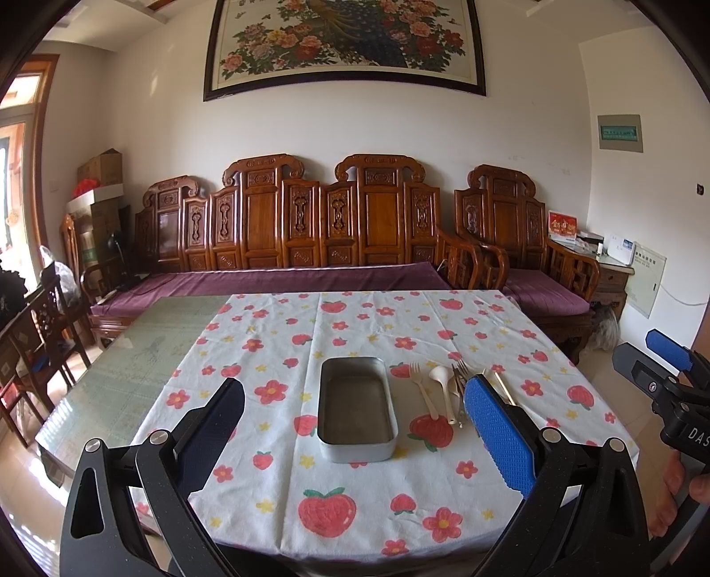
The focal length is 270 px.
- Let me know the depth of the spot at pixel (x=491, y=235). (in m) Leave out the unit.
= 1.53
- From the camera, how far is the spot at pixel (x=327, y=119) in m? Leave out the unit.
= 1.36
- What depth does the camera see the spot at pixel (x=482, y=269) at in m? Leave out the unit.
= 1.02
